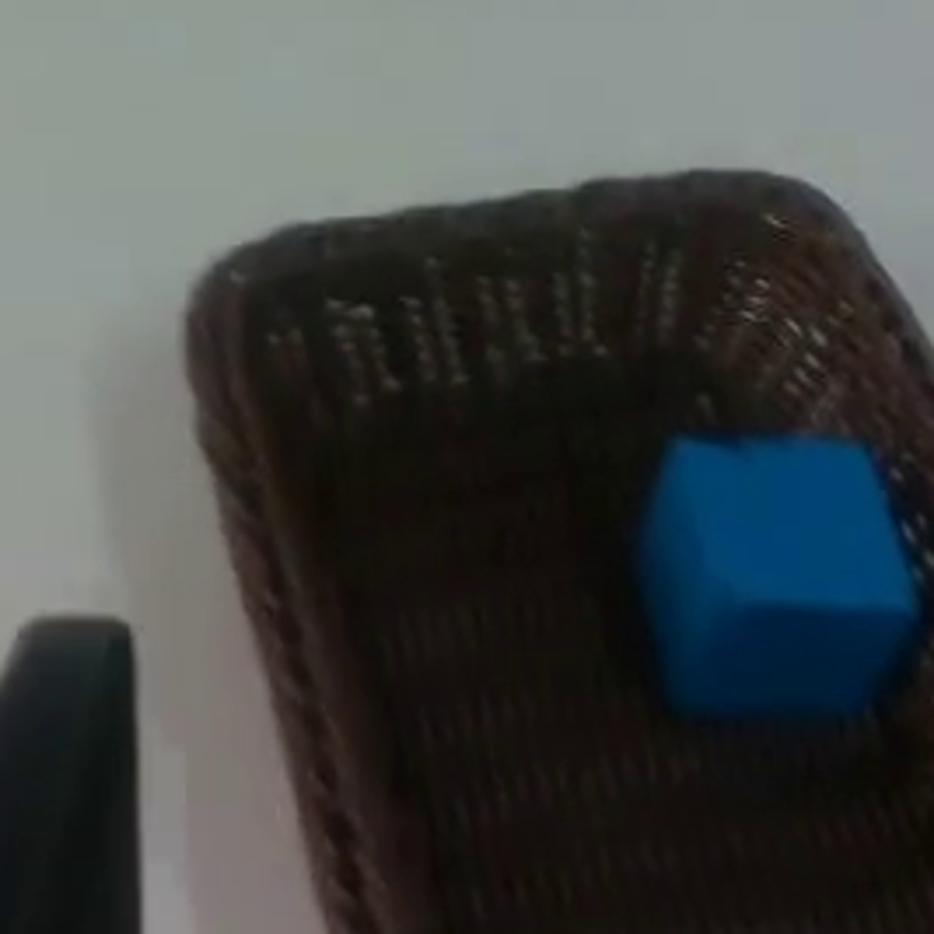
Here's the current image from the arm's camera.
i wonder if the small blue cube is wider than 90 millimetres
no
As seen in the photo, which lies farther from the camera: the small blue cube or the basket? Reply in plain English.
Comparing the small blue cube with the basket, the object at greater depth is the basket.
